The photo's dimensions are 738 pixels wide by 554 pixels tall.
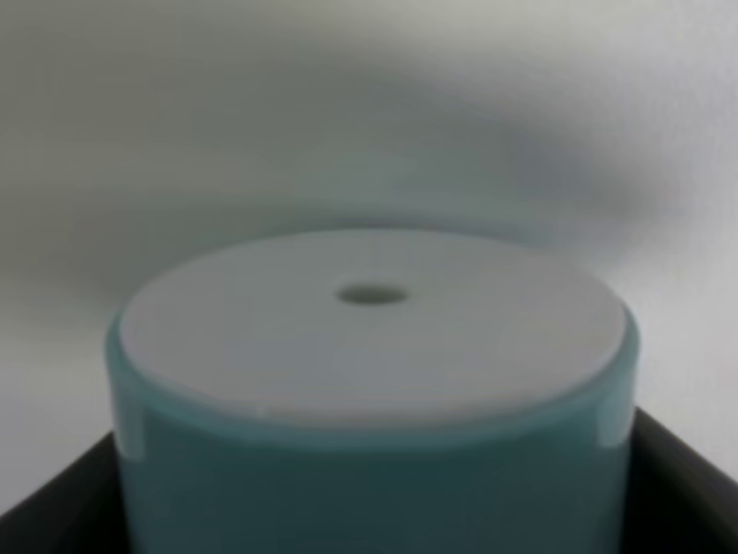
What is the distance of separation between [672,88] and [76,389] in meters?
0.137

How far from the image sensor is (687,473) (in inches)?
4.04

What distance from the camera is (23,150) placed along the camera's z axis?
0.452 feet

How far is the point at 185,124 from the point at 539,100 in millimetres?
68

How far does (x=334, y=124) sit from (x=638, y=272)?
0.221 feet

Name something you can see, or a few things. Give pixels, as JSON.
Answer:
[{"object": "sharpener", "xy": [375, 382]}]

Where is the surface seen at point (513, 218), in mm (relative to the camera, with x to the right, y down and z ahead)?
(29, -13, 139)

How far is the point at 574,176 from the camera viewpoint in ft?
0.445

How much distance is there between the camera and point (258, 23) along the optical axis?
12.8cm

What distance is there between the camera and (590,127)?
0.133m

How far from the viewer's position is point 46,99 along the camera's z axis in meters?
0.135

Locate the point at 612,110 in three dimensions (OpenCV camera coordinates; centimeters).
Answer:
(4.6, -3.2, 13.1)

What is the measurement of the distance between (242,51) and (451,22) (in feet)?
0.127

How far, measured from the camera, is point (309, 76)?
13.1 cm

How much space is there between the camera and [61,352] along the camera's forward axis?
152 mm
